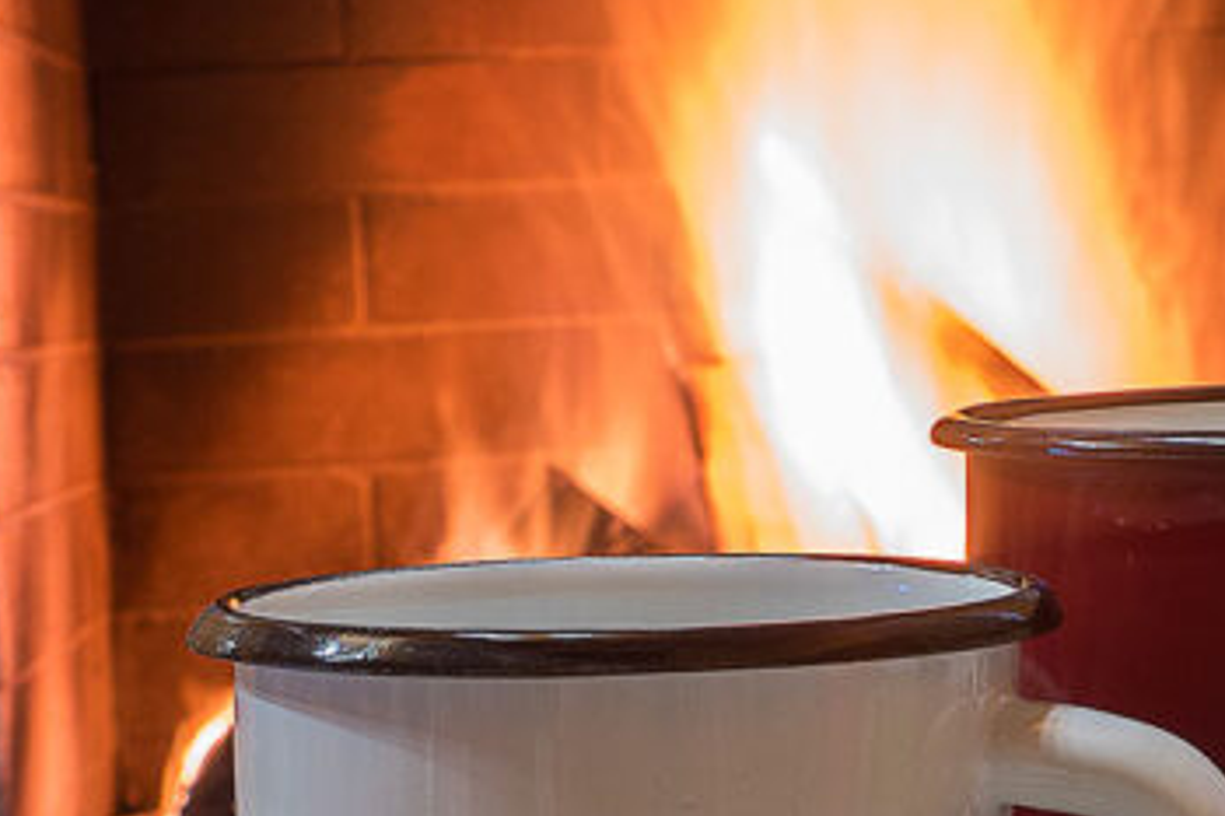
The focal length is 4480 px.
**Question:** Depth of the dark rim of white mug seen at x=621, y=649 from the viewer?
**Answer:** 0.453 m

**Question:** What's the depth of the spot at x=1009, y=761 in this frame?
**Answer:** 0.485 m

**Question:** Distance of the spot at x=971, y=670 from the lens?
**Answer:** 0.478 m

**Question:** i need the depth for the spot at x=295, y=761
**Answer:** 0.472 m

